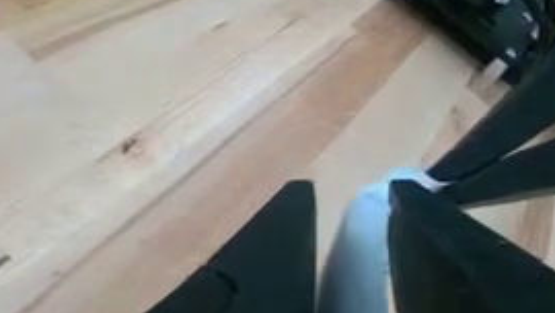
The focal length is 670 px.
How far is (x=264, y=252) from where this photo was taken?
80 millimetres

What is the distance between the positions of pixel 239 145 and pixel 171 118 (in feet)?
0.109

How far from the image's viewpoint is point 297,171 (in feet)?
1.023

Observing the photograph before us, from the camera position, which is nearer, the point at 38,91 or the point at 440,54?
the point at 38,91

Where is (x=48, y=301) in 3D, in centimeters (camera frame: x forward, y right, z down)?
(20.9, -7.0, 4.4)

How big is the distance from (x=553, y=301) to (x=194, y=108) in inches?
9.84

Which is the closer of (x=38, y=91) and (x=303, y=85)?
(x=38, y=91)

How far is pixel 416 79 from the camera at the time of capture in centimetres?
44.0

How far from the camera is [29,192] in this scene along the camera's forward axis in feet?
0.759

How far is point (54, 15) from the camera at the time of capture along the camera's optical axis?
11.76 inches

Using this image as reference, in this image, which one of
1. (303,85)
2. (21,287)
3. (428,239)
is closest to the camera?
(428,239)

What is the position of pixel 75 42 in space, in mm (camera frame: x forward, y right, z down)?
(293, -89, -51)

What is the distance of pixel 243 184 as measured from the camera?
0.288 m

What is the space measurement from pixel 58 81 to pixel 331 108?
150 mm

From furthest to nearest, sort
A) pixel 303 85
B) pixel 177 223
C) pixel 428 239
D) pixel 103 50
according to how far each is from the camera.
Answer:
pixel 303 85 → pixel 103 50 → pixel 177 223 → pixel 428 239

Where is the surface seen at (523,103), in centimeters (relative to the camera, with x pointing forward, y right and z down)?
(13.3, 5.0, -1.1)

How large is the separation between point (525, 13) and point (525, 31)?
0.093 ft

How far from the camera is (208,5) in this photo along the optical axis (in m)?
0.371

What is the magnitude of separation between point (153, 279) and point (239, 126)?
0.329ft

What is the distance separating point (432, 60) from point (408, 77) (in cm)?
4.8

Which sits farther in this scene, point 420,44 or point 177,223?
point 420,44

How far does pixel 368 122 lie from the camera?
1.227ft

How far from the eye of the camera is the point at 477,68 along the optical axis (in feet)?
1.654
